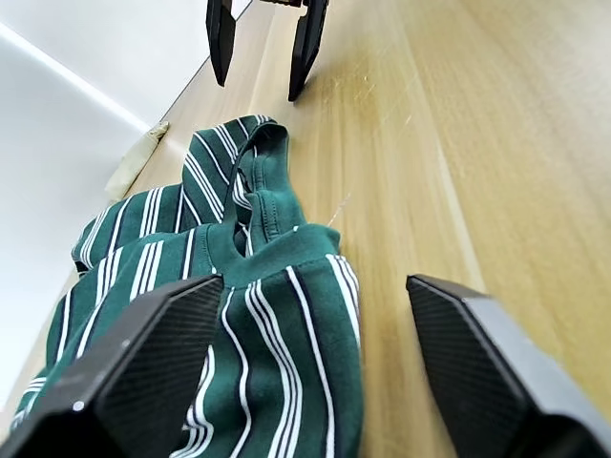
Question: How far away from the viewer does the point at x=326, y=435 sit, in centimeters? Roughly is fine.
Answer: 10 cm

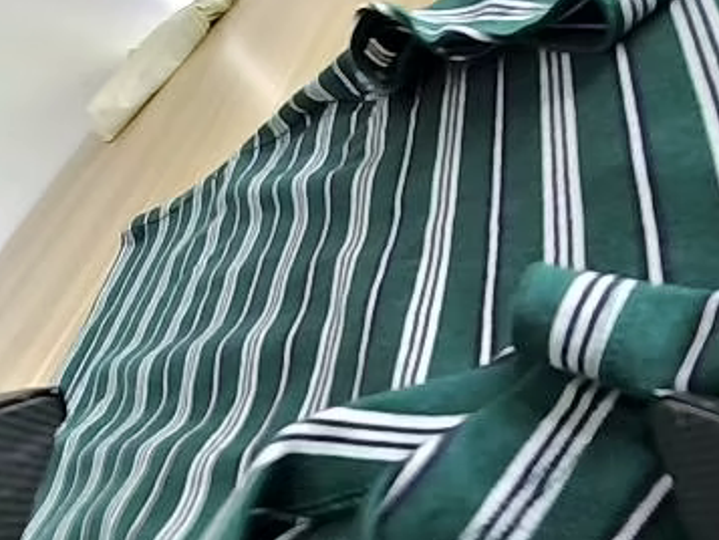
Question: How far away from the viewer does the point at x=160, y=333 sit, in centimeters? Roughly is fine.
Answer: 28 cm

